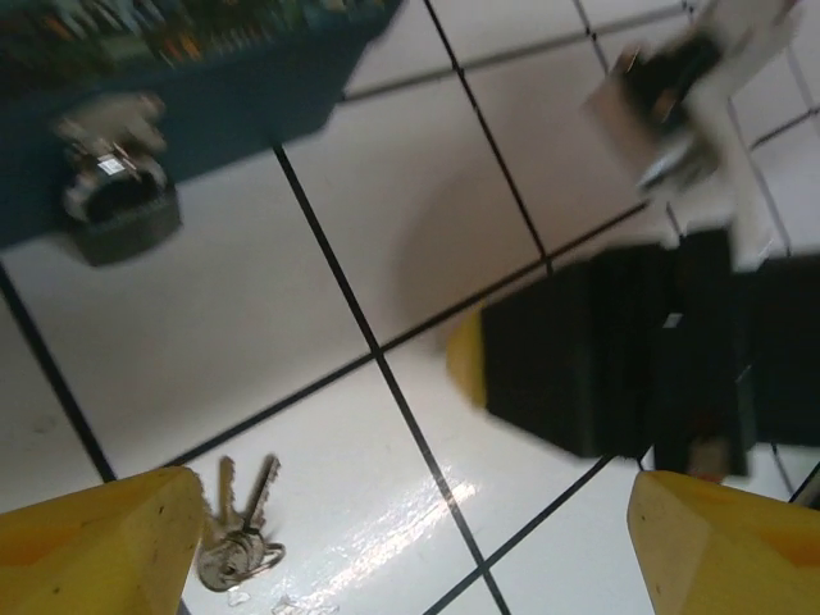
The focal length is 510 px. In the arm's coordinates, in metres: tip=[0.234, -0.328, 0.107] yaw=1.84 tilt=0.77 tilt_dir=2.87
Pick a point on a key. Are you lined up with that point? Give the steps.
Key: at (235, 554)
Going straight down, the gripper lands at: (288, 448)
Error right in the image ≈ -0.017 m
Error up in the image ≈ -0.034 m
Image right, in the arm's axes = (cos(yaw), sin(yaw)) = (cos(1.84), sin(1.84)) = (-0.266, 0.964)
Image up, in the arm's axes = (-sin(yaw), cos(yaw)) = (-0.964, -0.266)
Move = error right * image right + error up * image up = -0.017 * (-0.266, 0.964) + (-0.034) * (-0.964, -0.266) = (0.037, -0.007) m
Goal = tip + move = (0.234, -0.328) + (0.037, -0.007) = (0.271, -0.335) m
Length of the move = sqrt(0.037^2 + (-0.007)^2) = 0.038 m
Lined up (within 0.02 m)? 0.038 >= 0.02, so no
